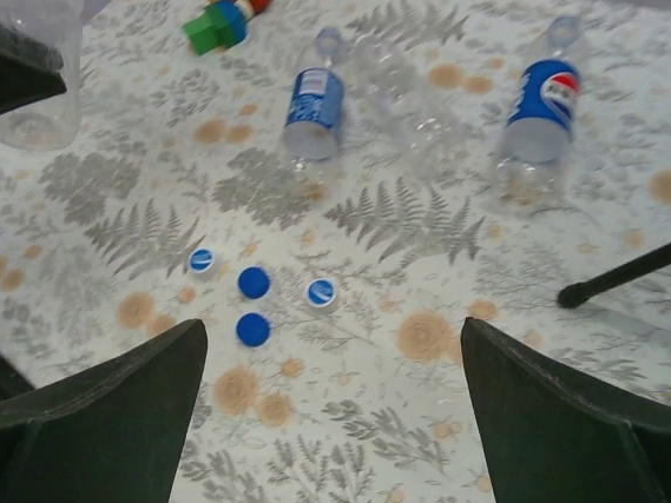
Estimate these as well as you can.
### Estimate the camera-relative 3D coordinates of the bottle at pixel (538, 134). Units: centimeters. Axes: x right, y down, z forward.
(18.0, -12.0, 41.2)

